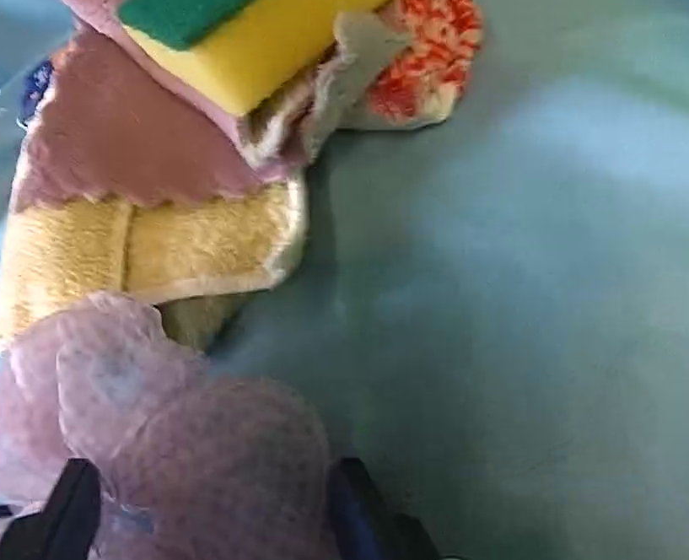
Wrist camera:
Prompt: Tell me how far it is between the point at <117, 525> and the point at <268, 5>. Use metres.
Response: 0.12 m.

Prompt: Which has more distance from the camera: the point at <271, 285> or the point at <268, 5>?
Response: The point at <271, 285>.

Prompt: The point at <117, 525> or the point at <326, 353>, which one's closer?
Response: The point at <117, 525>.

